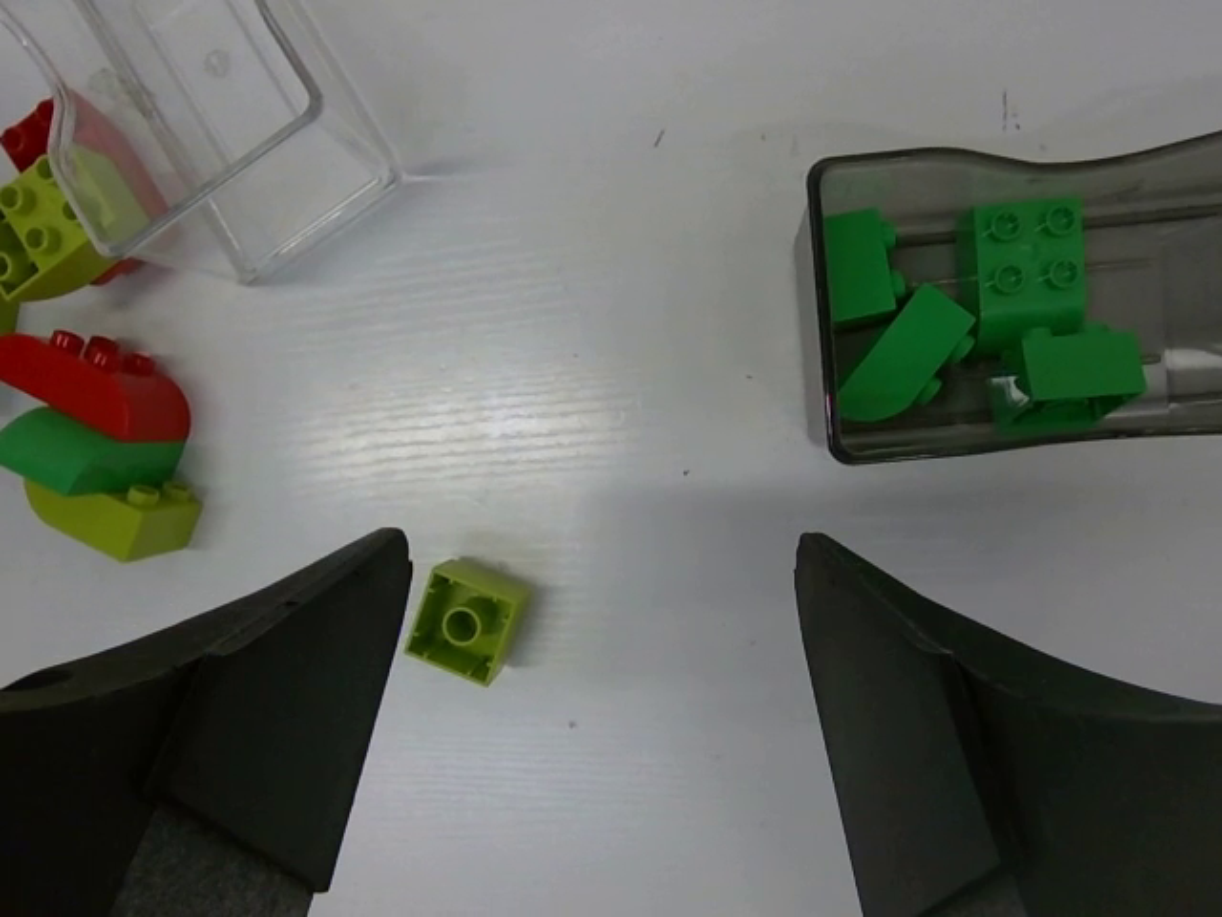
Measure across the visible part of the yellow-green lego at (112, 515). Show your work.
Real size ≈ 2.2 cm
Edge pixels: (112, 556), (113, 493)
Apparent size = √((113 - 112)² + (556 - 493)²) = 63 px
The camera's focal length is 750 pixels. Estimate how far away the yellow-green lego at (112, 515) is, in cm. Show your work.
Depth = focal length · real size / apparent size = 750 · 2.2 / 63 = 26.2 cm
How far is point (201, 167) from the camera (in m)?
0.279
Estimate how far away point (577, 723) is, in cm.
27.0
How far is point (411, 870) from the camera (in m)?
0.278
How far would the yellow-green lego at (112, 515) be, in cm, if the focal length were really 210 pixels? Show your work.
Depth = focal length · real size / apparent size = 210 · 2.2 / 63 = 7.3 cm
